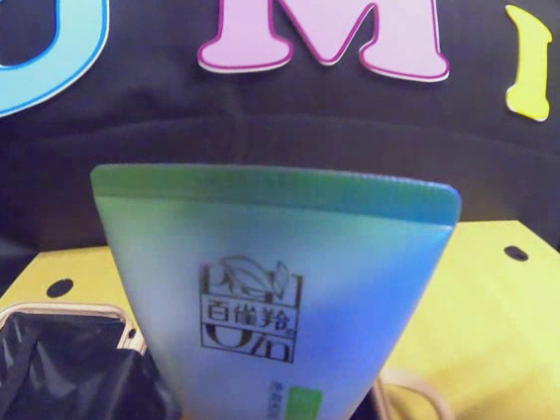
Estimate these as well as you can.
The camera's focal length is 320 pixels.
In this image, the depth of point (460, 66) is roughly 15 in.
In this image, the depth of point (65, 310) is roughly 12 in.
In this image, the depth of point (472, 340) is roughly 13 in.
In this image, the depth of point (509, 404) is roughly 8 in.
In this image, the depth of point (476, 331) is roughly 13 in.
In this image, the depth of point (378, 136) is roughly 18 in.
